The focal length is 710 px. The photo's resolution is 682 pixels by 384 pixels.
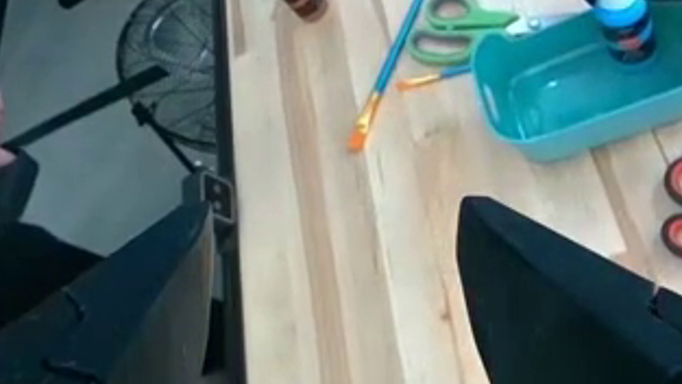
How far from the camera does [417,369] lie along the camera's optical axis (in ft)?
1.79

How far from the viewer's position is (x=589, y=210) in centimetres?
52.8

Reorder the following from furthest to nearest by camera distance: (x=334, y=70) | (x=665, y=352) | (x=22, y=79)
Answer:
(x=22, y=79) → (x=334, y=70) → (x=665, y=352)

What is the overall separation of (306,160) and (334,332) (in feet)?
0.54

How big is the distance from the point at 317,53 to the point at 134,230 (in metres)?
1.39

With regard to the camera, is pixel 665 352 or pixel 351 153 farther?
pixel 351 153

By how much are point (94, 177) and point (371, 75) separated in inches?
66.07

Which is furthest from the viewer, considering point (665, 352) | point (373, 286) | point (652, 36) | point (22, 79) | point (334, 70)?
point (22, 79)

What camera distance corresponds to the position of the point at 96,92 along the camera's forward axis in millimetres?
2296

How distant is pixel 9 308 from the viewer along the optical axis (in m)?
0.76

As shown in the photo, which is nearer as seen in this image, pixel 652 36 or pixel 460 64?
pixel 652 36

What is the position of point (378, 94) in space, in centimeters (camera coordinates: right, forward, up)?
(3.3, 65.1, 9.0)

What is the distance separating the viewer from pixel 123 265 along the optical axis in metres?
0.08

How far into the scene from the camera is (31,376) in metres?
0.06

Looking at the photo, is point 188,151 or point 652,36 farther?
point 188,151

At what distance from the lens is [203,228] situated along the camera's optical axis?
0.10 metres

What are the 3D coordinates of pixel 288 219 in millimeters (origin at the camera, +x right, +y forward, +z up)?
(-49, 654, -24)

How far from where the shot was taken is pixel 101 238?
2013 mm

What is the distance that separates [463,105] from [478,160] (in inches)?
2.12

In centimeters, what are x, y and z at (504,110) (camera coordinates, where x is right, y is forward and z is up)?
(12.7, 56.4, 6.5)

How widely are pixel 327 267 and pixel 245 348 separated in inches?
4.02

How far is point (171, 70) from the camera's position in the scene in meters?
1.63

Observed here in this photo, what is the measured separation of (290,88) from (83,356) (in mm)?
664
